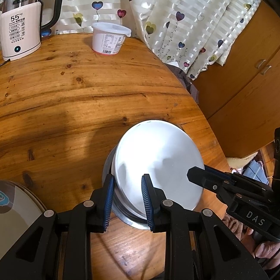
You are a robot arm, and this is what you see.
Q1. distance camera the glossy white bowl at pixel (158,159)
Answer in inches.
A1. around 7 inches

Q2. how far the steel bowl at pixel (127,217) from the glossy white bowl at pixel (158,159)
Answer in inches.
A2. around 3 inches

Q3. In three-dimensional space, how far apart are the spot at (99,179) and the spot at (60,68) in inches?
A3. around 11 inches

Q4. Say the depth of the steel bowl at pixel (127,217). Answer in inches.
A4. around 5 inches

